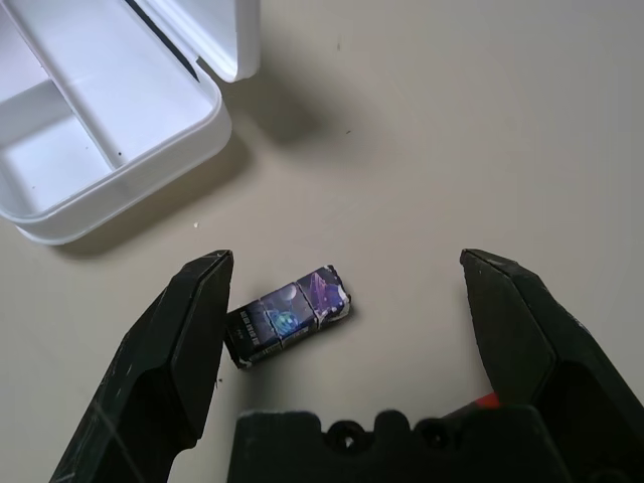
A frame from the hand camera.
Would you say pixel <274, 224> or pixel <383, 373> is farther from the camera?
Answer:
pixel <274, 224>
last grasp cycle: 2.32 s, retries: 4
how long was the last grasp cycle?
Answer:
The last grasp cycle took 2.32 s.
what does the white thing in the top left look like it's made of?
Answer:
Hard plastic
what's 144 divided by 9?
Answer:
16
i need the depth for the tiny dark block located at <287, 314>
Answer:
0.122 meters
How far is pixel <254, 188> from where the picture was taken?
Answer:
0.161 meters
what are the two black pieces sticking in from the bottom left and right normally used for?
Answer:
They're gripper fingers, used for grasping and holding objects.
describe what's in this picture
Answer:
A small dark block with a space-themed print lies on a beige surface between two black gripper fingers, with an open white compartmented container at the upper left.
